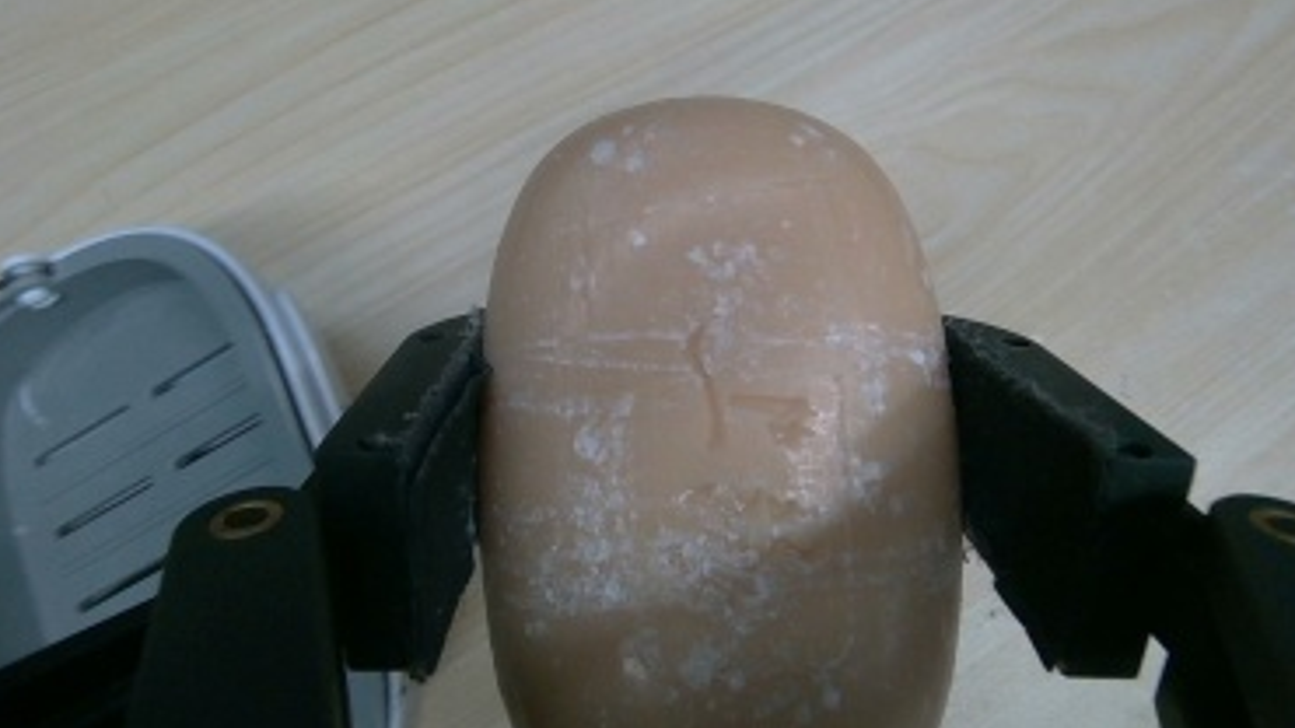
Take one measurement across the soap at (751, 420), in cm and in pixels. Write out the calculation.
Real size ≈ 5.2 cm
Endpoints: (484, 420), (953, 420)
Size in pixels = 953 - 484 = 469 px
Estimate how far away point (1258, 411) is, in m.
0.198
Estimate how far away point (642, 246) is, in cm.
8.1
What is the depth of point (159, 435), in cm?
17.2
